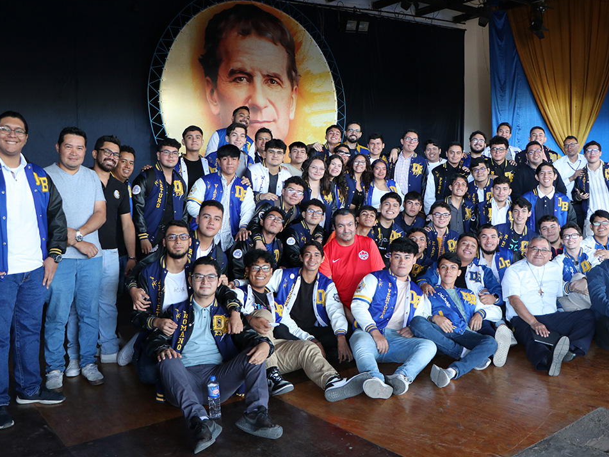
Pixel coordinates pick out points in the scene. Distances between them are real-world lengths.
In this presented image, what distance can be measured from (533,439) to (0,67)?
655 centimetres

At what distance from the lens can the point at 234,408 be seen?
10.3 ft

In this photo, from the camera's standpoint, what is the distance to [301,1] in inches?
334

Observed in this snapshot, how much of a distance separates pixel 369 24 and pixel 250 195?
604 cm

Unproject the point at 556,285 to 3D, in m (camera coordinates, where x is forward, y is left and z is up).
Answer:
(4.20, -1.98, -0.45)

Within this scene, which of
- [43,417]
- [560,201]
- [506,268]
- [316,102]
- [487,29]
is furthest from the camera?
[487,29]

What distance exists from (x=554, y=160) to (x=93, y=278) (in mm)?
5952

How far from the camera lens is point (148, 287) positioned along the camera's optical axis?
3.45m

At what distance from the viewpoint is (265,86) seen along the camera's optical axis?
803cm

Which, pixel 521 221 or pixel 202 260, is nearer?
pixel 202 260

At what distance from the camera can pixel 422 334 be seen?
3739mm

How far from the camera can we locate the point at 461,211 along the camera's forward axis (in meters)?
5.30

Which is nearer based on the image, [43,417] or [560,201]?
[43,417]

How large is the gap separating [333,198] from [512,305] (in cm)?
187

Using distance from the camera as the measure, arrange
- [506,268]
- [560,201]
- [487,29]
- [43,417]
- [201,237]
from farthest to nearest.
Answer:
[487,29] > [560,201] > [506,268] > [201,237] > [43,417]

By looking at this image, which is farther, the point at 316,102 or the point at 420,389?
the point at 316,102

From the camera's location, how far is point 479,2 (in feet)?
33.5

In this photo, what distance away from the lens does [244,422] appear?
9.14 feet

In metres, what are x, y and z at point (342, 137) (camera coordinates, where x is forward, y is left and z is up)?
(9.01, -0.63, 1.53)

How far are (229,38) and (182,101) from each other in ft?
3.90

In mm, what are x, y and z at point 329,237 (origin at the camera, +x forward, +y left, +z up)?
(4836, -225, -78)

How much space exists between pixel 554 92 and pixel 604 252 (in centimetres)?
545

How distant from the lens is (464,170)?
5980 mm
